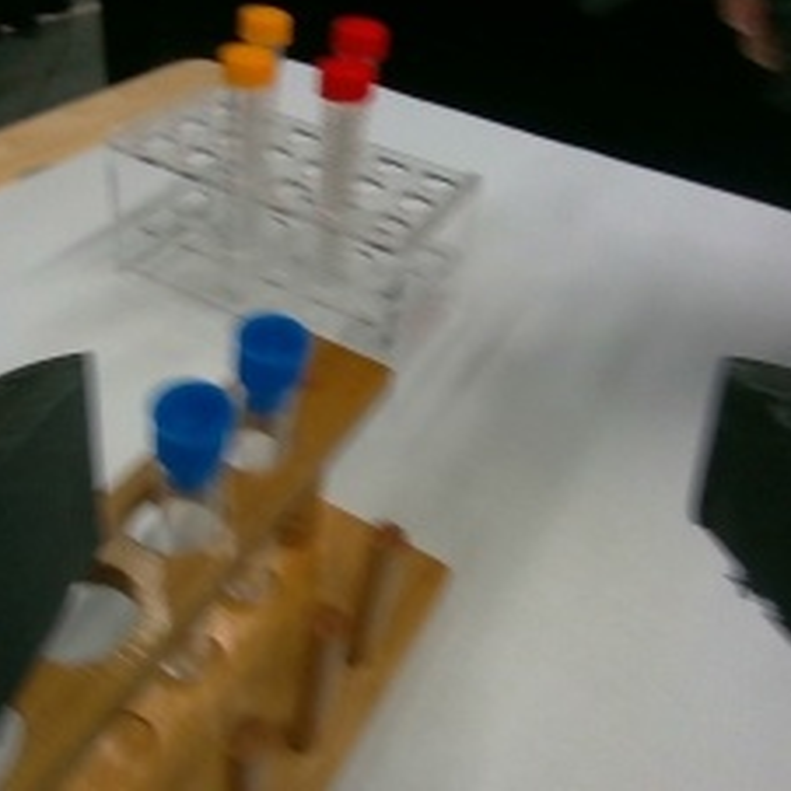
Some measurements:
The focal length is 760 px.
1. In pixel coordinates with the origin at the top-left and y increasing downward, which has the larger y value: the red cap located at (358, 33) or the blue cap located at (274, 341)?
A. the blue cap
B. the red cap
A. the blue cap
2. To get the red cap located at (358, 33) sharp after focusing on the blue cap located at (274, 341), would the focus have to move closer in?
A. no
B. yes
A. no
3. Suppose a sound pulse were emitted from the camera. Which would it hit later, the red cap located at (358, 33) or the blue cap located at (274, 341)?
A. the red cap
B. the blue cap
A. the red cap
